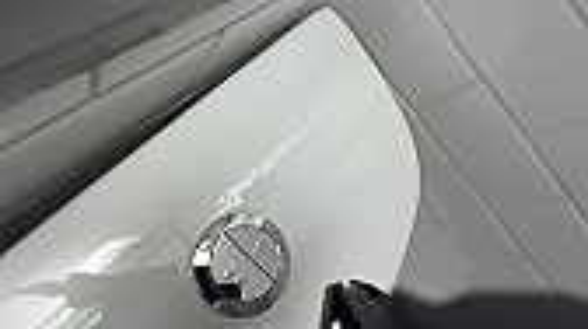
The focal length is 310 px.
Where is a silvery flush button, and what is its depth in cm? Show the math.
Location: (243, 257)
Edges: (194, 266), (288, 266)
Span in the image = 288 - 194 = 94 px
Actual span ≈ 5.5 cm
Depth = focal length · actual span / span in the image = 310 · 5.5 / 94 = 18.1 cm
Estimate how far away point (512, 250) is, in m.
0.383
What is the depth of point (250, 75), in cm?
21.7
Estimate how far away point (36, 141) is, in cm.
12.2
